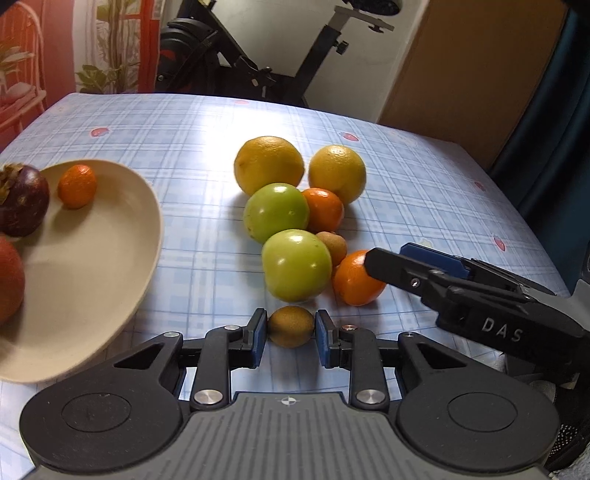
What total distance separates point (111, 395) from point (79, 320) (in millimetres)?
118

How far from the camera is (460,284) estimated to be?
117 mm

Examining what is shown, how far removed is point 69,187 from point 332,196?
21.9cm

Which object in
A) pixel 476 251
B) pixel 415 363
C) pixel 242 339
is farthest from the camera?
pixel 476 251

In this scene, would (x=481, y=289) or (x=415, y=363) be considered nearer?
(x=415, y=363)

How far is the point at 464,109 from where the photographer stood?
0.50 meters

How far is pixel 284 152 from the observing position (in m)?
0.21

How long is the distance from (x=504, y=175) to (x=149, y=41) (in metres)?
1.25

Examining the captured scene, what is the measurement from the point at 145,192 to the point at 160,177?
60 mm

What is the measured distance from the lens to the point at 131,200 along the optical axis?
0.19 m

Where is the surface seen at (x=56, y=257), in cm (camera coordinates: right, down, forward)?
(-17.8, 0.2, 15.0)

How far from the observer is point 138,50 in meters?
0.68

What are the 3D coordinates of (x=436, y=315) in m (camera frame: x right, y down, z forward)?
(0.121, 0.052, 0.208)

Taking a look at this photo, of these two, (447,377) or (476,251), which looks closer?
(447,377)

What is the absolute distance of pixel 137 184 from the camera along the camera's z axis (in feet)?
0.61

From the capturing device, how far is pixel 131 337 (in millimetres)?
142

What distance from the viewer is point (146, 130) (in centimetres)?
28.1

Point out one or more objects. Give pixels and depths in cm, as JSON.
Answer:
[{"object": "small brown kiwi", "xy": [290, 326], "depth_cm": 14.4}]
